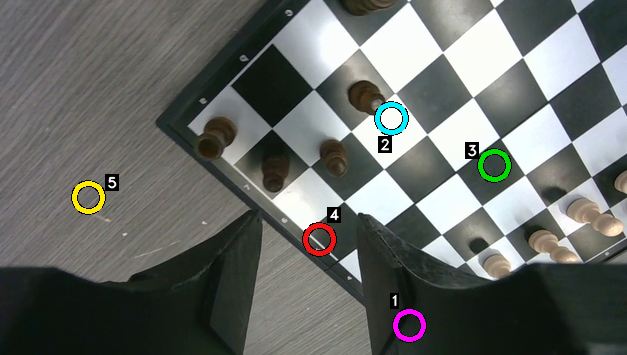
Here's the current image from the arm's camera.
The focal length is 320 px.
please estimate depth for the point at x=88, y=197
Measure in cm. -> roughly 20.7 cm
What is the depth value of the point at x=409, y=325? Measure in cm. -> roughly 6.6 cm
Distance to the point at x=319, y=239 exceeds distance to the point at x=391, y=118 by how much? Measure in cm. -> roughly 3.0 cm
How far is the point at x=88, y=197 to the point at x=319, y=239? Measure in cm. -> roughly 15.3 cm
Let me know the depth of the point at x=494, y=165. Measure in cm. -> roughly 19.5 cm
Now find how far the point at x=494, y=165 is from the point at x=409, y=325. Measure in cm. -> roughly 16.3 cm
